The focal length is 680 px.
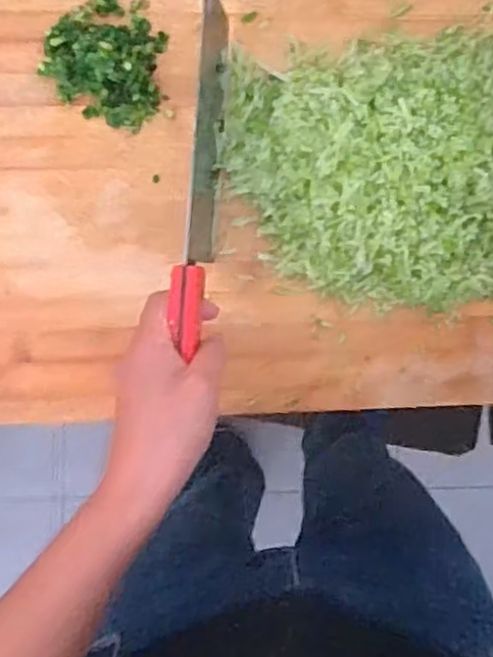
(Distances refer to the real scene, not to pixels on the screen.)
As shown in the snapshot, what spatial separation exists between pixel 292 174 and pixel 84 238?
0.149m

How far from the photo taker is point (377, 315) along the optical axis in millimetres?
475

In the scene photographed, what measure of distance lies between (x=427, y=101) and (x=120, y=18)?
0.719ft

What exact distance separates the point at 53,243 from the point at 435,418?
94.5 cm

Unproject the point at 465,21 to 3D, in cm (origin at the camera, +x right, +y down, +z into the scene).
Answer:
(15.9, -22.2, 45.7)

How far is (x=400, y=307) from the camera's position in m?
0.472

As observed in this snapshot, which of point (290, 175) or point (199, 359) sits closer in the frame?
point (199, 359)

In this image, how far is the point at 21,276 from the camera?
46.5 centimetres

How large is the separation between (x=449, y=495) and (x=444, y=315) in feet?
2.863

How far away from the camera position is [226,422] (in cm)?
131.9

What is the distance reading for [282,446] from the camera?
1286 millimetres

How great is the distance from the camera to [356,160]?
1.461 ft

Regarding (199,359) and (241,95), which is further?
(241,95)

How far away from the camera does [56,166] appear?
1.522ft

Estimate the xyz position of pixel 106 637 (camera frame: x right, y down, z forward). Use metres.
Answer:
(-0.080, 0.175, 0.421)

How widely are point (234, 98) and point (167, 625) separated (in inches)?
13.02

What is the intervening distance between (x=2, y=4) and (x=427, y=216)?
0.328 metres

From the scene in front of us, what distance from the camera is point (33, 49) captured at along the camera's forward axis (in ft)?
1.497

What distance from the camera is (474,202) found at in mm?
455

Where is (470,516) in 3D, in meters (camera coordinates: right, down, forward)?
(0.405, 0.332, 1.244)
